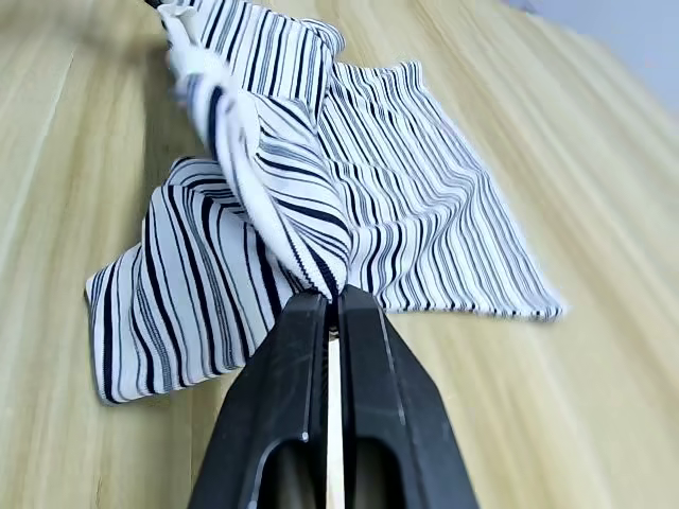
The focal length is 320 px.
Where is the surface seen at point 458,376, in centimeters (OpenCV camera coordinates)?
(7.2, 6.2, 19.3)

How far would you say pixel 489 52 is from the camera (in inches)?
19.45

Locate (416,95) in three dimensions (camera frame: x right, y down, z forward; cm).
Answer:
(8.4, -19.1, 34.7)

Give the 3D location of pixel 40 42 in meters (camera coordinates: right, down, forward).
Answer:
(-0.233, -0.181, 0.243)

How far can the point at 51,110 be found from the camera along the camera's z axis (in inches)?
8.47

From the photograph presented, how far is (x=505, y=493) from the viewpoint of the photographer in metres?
0.17

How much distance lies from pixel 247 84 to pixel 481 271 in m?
0.22

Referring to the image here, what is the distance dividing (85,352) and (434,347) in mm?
180

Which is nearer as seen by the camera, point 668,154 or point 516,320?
point 516,320

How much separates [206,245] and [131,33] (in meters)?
0.26

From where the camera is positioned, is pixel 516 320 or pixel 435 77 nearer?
pixel 516 320

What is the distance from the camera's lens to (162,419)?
0.14 meters

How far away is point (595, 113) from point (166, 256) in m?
0.63

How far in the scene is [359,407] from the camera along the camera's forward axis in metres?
0.06

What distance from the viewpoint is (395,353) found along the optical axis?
0.07 meters

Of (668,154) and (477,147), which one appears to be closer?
(477,147)

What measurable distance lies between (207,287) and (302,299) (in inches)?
3.14

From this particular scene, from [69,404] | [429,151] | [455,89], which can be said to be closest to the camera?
[69,404]

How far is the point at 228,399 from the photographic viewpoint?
6.0 cm

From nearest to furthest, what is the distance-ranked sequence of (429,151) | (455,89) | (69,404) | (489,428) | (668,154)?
(69,404) → (489,428) → (429,151) → (455,89) → (668,154)

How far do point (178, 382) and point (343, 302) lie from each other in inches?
3.91

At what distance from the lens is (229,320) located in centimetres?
14.3

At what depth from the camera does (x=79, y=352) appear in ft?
0.47
